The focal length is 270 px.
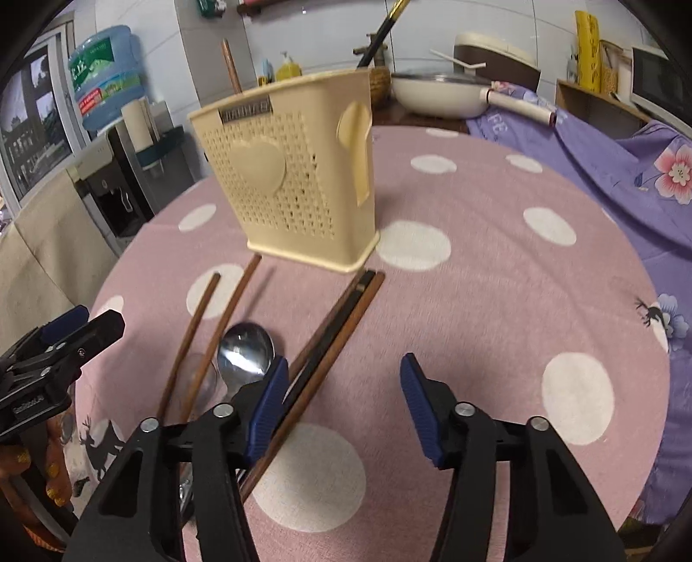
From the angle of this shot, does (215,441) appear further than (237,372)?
No

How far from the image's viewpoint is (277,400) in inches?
3.74

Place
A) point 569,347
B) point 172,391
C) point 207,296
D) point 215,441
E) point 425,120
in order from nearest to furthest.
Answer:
1. point 215,441
2. point 569,347
3. point 172,391
4. point 207,296
5. point 425,120

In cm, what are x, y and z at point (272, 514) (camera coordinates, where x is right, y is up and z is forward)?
(-4.2, -12.8, 10.8)

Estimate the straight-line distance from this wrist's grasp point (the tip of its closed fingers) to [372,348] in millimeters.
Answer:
49

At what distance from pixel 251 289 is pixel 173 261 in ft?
0.497

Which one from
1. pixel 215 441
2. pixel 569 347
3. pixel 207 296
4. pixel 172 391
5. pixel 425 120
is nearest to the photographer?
pixel 215 441

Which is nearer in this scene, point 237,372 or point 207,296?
point 237,372

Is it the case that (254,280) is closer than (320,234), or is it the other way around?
(320,234)

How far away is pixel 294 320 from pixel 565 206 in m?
0.368

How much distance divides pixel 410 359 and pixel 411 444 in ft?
0.200

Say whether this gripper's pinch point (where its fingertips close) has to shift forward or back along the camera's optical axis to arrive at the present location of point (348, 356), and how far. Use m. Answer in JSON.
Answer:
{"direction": "forward", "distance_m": 0.045}

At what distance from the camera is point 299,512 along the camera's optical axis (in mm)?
109

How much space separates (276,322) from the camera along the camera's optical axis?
0.202m

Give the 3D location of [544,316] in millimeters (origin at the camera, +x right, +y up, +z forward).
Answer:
(155, -19, 165)

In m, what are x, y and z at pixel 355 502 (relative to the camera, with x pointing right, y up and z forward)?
(0.005, -0.115, 0.111)

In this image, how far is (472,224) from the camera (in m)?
0.247

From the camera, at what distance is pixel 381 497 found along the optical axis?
4.37 inches

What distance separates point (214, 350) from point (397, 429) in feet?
0.442

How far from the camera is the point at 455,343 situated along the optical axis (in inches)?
6.58

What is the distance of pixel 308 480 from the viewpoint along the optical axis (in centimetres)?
12.2

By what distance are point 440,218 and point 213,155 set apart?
0.751 feet

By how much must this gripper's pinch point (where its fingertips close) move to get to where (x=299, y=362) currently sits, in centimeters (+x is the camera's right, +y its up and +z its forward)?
(-3.3, -1.2, 4.5)

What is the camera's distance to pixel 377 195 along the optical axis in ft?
0.999

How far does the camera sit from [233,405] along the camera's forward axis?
0.081 m

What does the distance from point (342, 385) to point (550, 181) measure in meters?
0.429

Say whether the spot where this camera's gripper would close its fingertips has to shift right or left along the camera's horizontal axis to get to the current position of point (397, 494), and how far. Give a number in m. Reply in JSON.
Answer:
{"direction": "right", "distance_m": 0.027}
